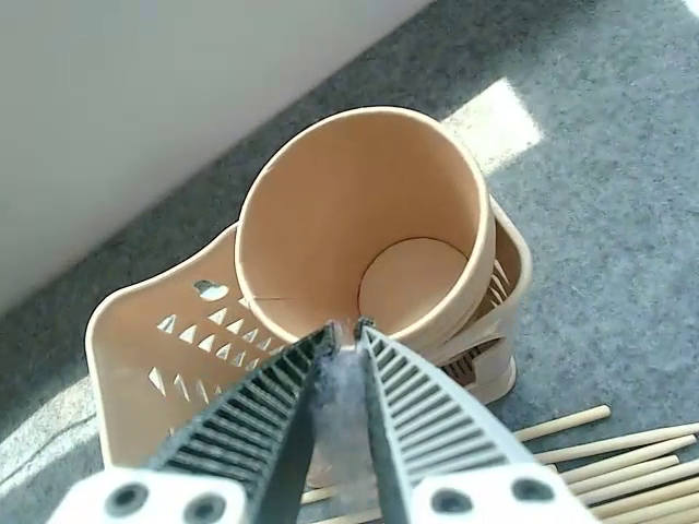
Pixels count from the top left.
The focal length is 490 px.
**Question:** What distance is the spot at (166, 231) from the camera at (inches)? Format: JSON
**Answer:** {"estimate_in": 15.1}

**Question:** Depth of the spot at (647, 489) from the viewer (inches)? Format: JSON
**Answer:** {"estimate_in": 9.6}

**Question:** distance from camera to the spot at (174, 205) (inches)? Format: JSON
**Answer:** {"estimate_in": 15.4}

